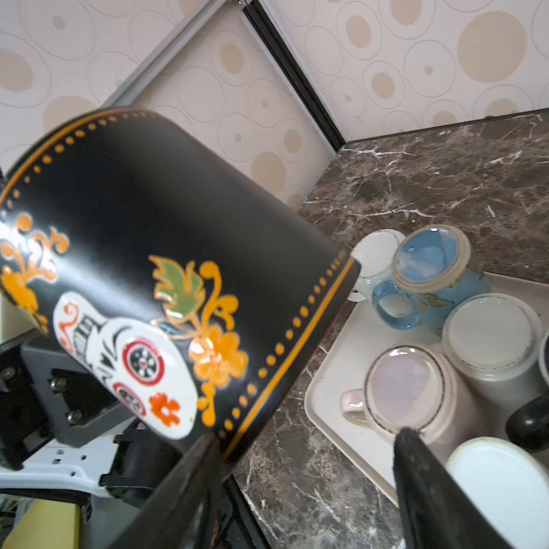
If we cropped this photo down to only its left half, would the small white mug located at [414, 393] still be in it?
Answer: no
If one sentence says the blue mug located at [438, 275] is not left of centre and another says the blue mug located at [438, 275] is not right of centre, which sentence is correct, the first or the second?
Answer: the first
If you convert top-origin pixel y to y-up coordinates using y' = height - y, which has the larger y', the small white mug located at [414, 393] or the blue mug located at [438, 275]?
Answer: the blue mug
